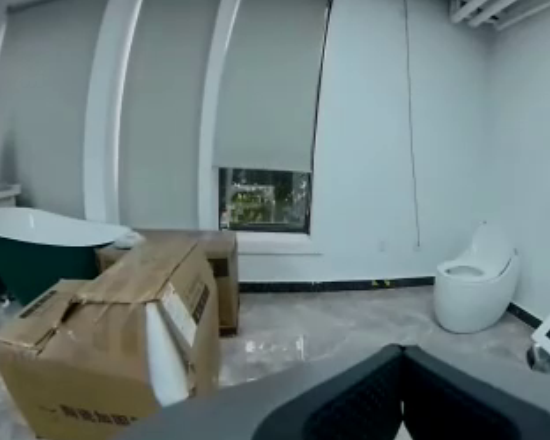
Prompt: Less than 300 centimeters from the camera: is that where the point at (281, 20) is?
a: Yes
b: No
Response: a

Prompt: Estimate the distance between the camera and the point at (263, 242).
a: 373 centimeters
b: 73 centimeters
c: 217 centimeters
d: 126 centimeters
Response: c

Prompt: Compute the depth of the point at (492, 122) in camera coordinates.
a: 171 centimeters
b: 273 centimeters
Response: a

Prompt: Tell me the distance from the viewpoint to the point at (436, 76).
a: 334 centimeters
b: 179 centimeters
c: 96 centimeters
Response: b

Prompt: What is the depth value of the point at (494, 321)?
a: 47 centimeters
b: 134 centimeters
c: 79 centimeters
Response: b

Prompt: How far is the point at (325, 159) from where the picture was taken?
a: 201 centimeters
b: 344 centimeters
Response: a

Prompt: Any idea how far the point at (492, 122) is from the point at (325, 159)?
a: 78 centimeters
b: 155 centimeters
Response: b

